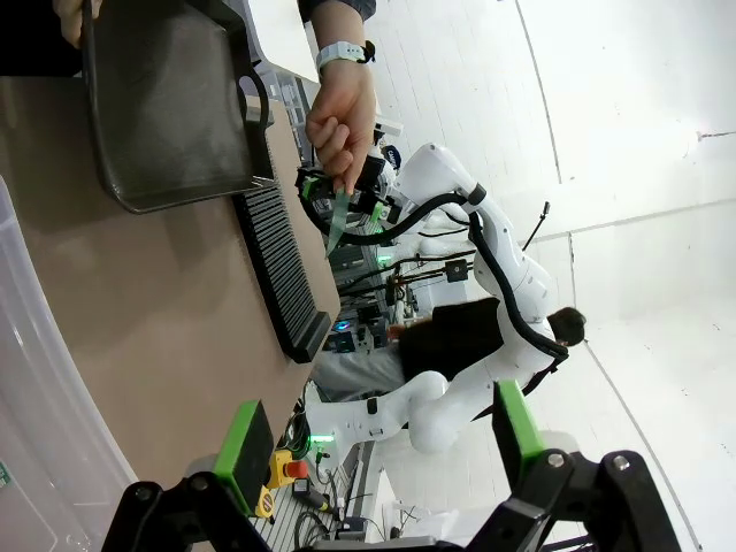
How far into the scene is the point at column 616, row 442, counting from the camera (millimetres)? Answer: 2881 mm
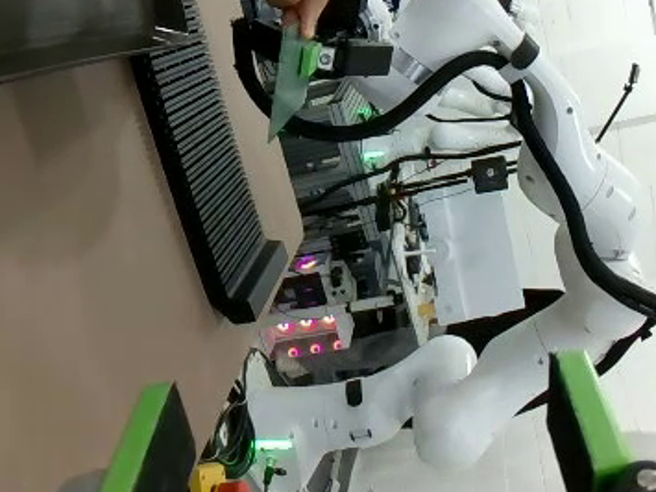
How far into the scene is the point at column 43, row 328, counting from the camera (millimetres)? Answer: 471 mm
